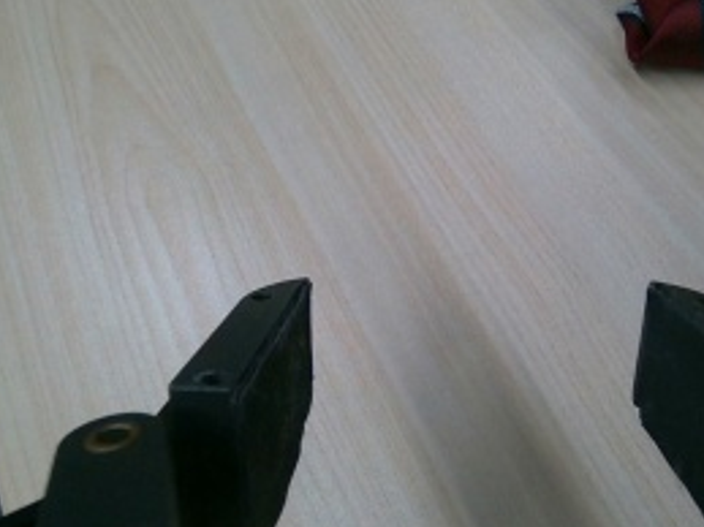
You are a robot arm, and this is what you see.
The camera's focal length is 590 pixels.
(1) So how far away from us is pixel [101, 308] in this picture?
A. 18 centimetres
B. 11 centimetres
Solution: A
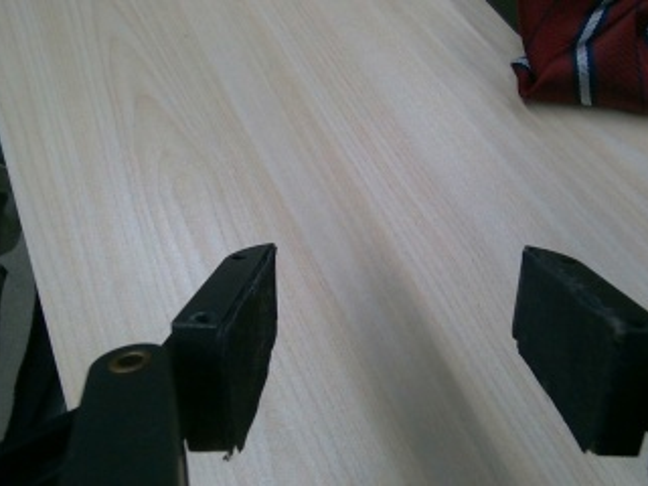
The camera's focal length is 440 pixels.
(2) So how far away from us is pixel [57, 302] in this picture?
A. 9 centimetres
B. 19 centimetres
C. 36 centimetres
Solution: B
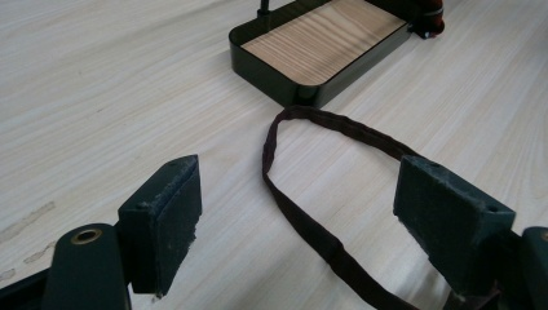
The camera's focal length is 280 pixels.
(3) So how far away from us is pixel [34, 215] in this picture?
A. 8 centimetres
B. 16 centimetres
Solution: B
